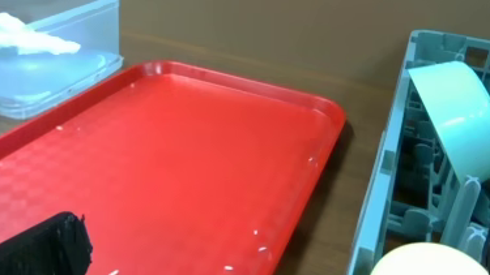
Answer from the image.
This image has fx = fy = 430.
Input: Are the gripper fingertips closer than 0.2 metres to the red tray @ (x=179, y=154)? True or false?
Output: False.
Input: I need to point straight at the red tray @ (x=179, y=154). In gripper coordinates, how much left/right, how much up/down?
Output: Left: 0.109 metres, down: 0.178 metres.
